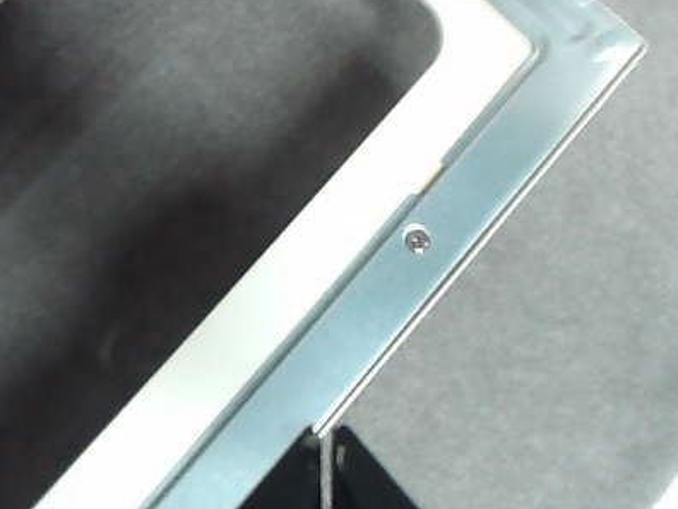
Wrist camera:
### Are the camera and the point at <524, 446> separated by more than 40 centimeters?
no

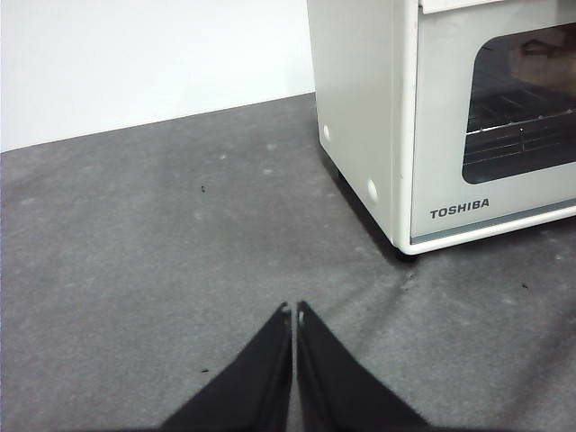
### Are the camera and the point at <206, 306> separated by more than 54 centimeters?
no

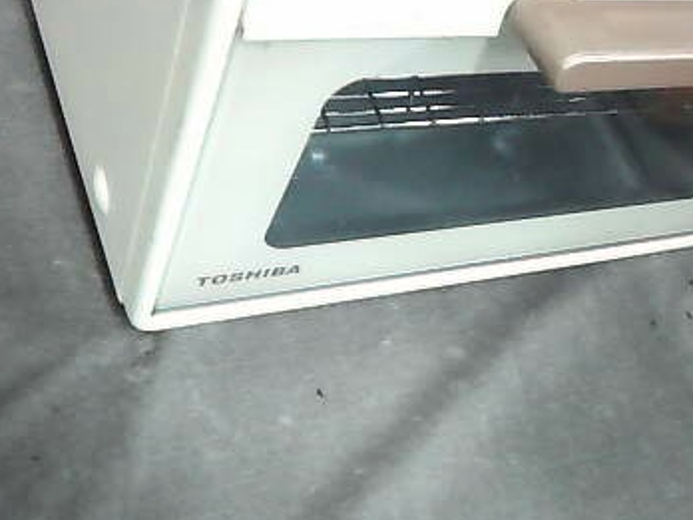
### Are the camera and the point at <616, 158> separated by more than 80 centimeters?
no

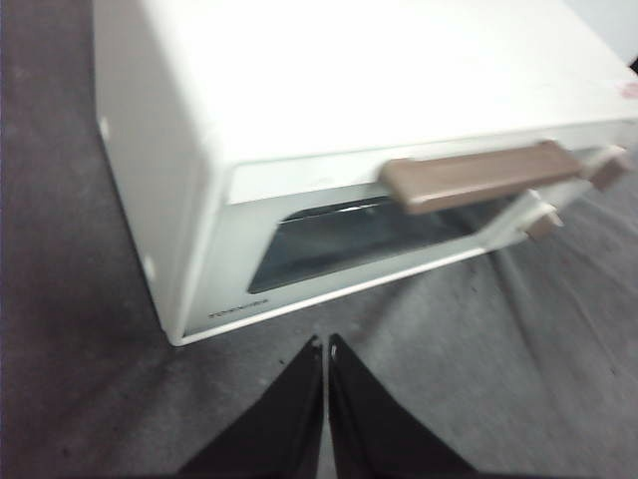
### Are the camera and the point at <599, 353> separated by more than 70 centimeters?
no

